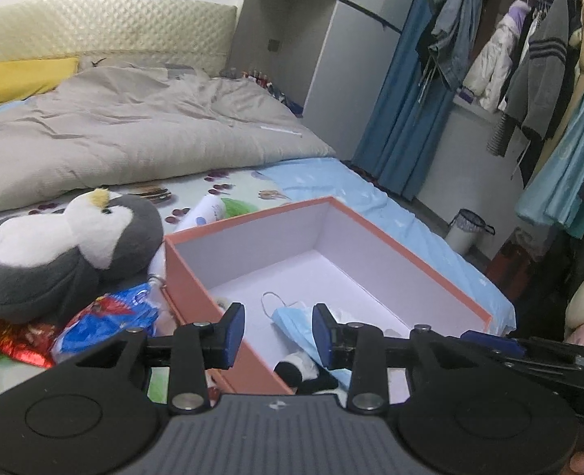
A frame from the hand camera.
Input: The grey-and-white penguin plush: less than 45 cm from camera? (Y/N)
Output: Y
Input: Estimate the camera's range to point (222, 25). Answer in cm. Use a full sentence.
Output: Point (222, 25) sits 158.1 cm from the camera.
Input: Find a pink box and give the pixel.
Output: (420, 265)
Input: the depth at the blue crinkly wrapper at (116, 322)? Answer in cm. Use a full sentence.
Output: The camera is separated from the blue crinkly wrapper at (116, 322) by 29.9 cm.
Input: Which is nearer to us in this shot, point (284, 9) or point (455, 325)? Use a full sentence.
Output: The nearer to the camera, of point (284, 9) and point (455, 325), is point (455, 325).
